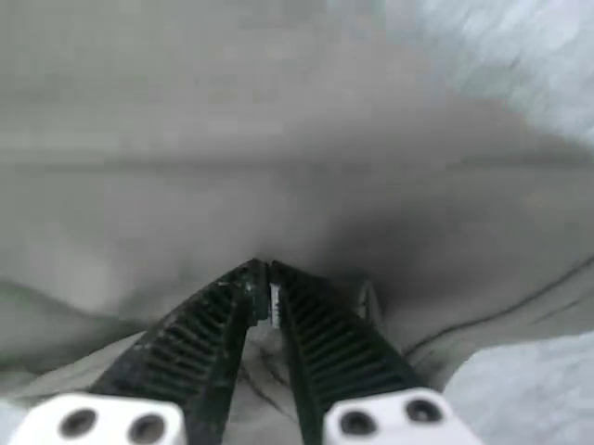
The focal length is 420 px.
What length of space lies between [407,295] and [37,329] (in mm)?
133

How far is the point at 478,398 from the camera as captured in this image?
6.51 inches

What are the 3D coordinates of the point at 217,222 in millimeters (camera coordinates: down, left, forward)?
(2, 22, 127)

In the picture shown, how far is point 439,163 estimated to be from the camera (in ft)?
0.371

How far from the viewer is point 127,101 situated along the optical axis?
0.110 metres

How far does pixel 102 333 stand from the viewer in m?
0.154

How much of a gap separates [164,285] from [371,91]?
0.090 m

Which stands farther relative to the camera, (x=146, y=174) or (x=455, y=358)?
(x=455, y=358)

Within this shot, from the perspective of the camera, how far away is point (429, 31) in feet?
0.318

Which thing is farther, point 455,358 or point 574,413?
point 574,413

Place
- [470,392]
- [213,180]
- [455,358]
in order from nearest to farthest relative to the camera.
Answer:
[213,180], [455,358], [470,392]

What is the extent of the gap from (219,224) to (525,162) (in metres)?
0.087

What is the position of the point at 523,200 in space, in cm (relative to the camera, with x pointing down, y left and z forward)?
(-0.5, -6.4, 11.7)

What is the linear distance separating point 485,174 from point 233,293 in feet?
0.248

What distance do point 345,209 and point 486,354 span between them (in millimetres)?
76

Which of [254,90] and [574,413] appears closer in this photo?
[254,90]

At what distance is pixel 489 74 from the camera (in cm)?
10.1

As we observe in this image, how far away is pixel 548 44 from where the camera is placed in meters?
0.097

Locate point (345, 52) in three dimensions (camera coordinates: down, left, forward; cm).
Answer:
(-3.9, -1.3, 10.0)

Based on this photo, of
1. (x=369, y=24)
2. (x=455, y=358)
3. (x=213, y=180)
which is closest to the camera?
(x=369, y=24)

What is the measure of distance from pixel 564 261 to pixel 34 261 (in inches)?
6.56

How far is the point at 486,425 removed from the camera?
0.571ft

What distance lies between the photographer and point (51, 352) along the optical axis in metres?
0.160
